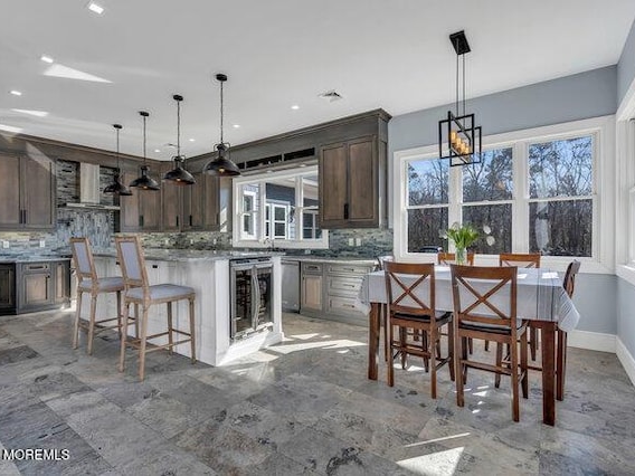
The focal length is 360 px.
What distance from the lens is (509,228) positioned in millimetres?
4354

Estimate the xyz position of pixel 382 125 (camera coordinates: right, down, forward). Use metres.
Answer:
(0.92, -1.58, 5.05)

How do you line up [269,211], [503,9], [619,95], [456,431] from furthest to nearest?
1. [269,211]
2. [619,95]
3. [503,9]
4. [456,431]

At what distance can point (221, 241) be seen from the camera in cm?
740

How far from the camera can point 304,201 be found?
6364mm

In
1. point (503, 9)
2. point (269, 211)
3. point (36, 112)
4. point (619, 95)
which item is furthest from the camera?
point (269, 211)

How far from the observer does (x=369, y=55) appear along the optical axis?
3389mm

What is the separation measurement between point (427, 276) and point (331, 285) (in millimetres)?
2504

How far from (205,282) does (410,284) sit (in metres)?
1.91

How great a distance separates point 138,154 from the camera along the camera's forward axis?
23.6 feet

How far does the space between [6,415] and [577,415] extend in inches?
151

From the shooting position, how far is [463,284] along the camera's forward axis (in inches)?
97.1

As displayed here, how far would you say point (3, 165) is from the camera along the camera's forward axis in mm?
5501

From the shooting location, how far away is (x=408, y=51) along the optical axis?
131 inches

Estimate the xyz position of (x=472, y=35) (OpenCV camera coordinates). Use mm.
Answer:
(1310, -1718, 3052)

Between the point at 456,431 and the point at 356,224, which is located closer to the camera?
the point at 456,431

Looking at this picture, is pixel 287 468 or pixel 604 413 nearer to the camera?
pixel 287 468

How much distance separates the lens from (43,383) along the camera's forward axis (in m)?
2.88

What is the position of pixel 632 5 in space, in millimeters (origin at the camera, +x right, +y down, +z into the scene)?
(2347, -1740, 2709)

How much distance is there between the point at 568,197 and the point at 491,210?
0.79 m

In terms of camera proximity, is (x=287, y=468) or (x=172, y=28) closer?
(x=287, y=468)

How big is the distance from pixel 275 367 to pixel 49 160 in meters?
5.58

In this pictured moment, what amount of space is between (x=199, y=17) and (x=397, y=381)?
3.29m
